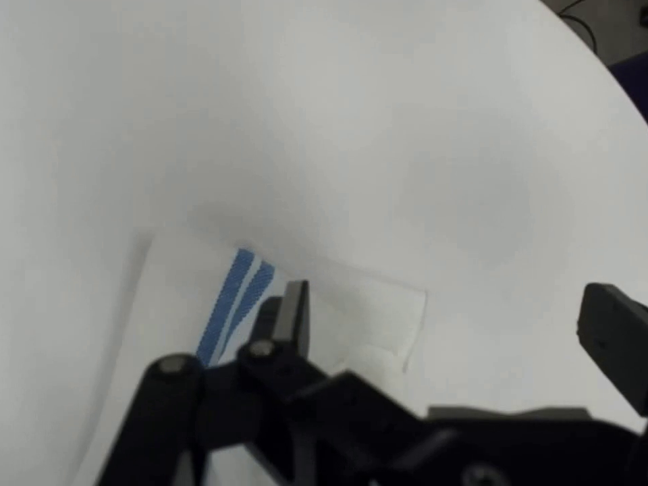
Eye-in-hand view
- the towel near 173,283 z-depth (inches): 11.9
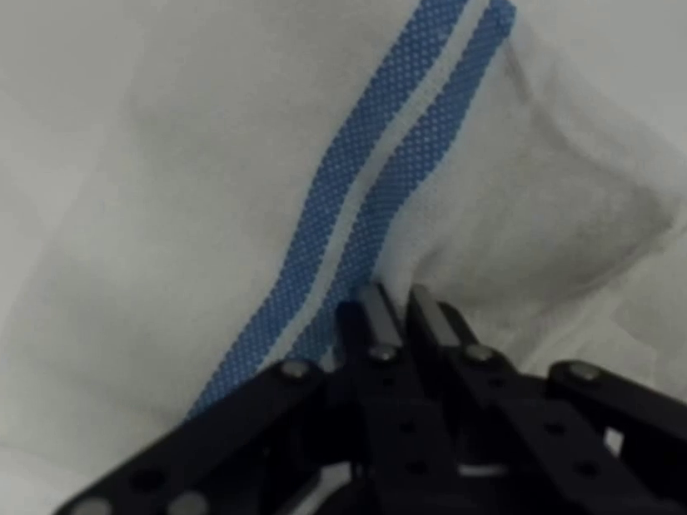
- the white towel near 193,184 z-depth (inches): 6.5
